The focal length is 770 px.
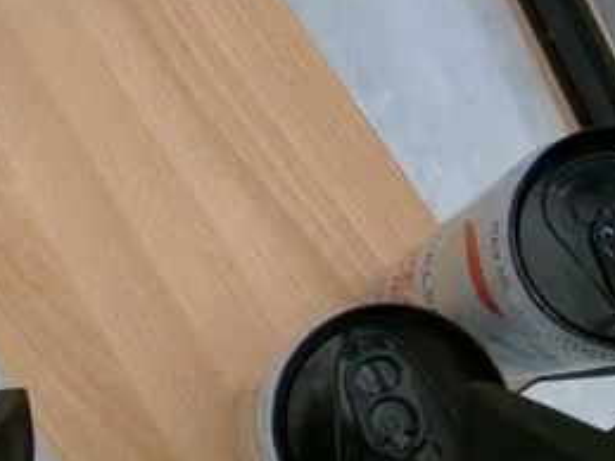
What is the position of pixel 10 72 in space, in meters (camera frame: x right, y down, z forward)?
(-0.136, -0.073, 0.343)

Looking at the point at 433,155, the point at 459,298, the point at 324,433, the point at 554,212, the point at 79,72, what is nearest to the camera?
the point at 324,433

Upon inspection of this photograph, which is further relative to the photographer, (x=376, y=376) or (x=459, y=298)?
(x=459, y=298)

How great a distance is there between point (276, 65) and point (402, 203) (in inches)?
3.33

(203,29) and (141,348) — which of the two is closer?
(141,348)

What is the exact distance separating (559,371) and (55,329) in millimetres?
201

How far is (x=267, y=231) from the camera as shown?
342 millimetres

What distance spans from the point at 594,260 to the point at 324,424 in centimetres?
7.4

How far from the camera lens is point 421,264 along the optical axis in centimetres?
25.0

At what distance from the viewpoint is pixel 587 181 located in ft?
0.646

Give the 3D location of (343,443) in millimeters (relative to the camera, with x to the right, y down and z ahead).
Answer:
(7, 47, 171)

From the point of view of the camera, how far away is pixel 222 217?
341 mm

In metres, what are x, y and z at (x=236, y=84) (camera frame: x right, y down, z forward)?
(-0.034, -0.066, 0.358)

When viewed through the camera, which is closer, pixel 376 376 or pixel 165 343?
pixel 376 376

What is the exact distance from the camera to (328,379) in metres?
0.174

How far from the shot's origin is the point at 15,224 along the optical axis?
325 mm

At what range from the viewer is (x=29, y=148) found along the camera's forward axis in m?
0.335

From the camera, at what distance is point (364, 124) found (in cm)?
36.2

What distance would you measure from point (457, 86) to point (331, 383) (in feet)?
0.917

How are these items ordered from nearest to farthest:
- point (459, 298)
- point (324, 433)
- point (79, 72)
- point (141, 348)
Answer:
point (324, 433) < point (459, 298) < point (141, 348) < point (79, 72)

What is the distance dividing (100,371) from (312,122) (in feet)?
0.477

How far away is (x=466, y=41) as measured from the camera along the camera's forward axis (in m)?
0.430

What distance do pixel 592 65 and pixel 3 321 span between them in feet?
1.028
